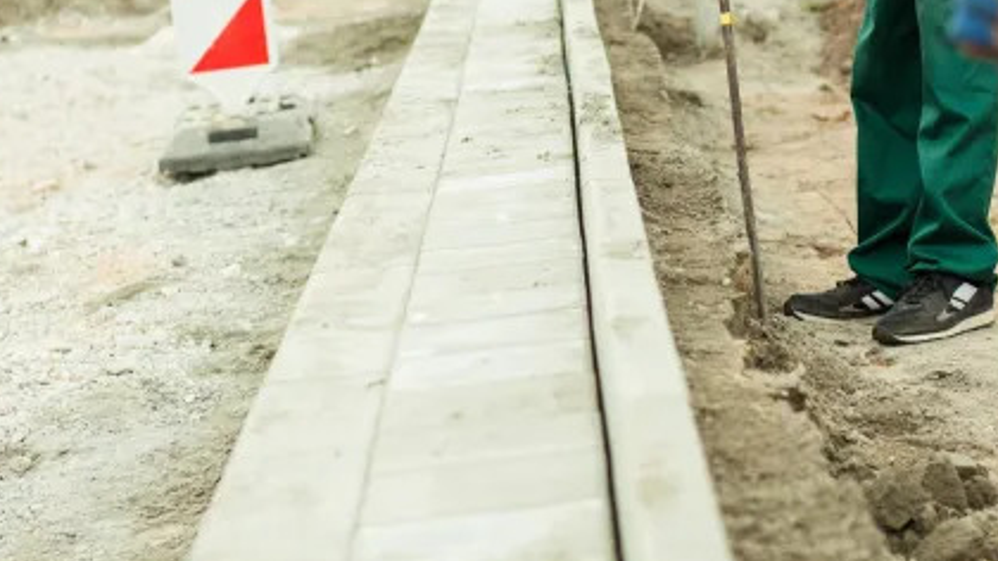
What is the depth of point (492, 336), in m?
3.61
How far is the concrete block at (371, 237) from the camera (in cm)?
440.4
